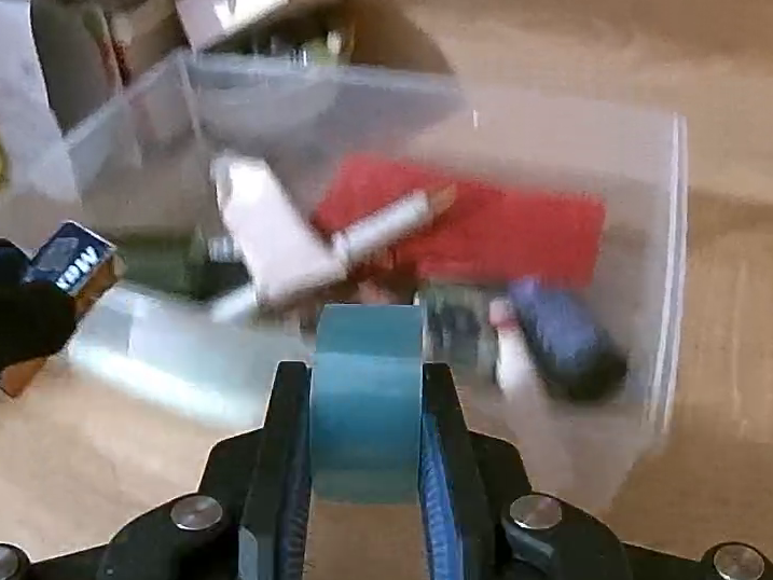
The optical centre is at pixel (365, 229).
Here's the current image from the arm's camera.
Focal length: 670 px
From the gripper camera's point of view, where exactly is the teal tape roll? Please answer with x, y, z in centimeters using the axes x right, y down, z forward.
[0.2, 2.8, 10.5]
